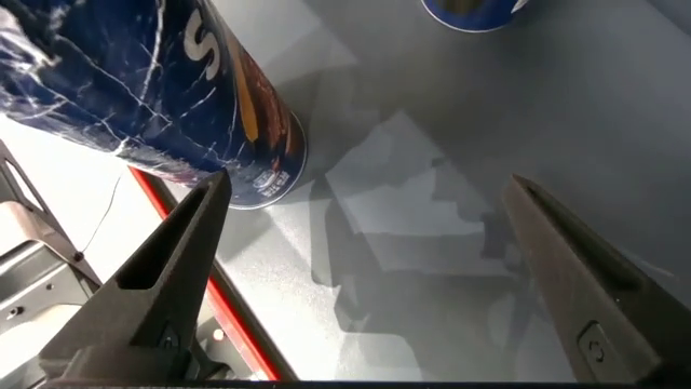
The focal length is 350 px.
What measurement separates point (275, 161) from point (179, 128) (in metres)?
0.072

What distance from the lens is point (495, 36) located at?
0.751 ft

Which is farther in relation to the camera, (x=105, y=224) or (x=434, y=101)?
(x=105, y=224)

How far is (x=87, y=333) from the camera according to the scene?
0.066 m

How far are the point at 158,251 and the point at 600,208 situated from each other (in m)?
0.225

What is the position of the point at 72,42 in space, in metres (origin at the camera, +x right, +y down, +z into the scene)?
(-0.052, -0.029, 0.066)

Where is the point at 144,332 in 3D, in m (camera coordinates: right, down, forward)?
(-0.039, 0.027, 0.069)

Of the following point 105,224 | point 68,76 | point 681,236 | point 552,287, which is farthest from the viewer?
point 105,224

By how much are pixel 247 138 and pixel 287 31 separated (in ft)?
0.454

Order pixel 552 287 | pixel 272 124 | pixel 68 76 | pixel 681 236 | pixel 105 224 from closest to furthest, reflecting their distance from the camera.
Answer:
pixel 68 76
pixel 552 287
pixel 272 124
pixel 681 236
pixel 105 224

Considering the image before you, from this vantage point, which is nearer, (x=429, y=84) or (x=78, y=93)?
(x=78, y=93)

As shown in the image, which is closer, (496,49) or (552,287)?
(552,287)

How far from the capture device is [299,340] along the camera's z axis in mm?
201

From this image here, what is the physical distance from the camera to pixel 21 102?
2.76 inches

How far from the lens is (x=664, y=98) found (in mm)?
210

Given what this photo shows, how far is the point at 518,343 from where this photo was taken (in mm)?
190

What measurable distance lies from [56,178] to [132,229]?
11.9cm

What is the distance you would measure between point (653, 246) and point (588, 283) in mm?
164

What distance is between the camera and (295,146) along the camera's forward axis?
0.198 metres

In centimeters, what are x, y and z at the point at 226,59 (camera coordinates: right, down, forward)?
(-3.7, -4.2, 11.1)

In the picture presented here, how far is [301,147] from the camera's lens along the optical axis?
0.213 meters

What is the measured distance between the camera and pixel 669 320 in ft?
0.226
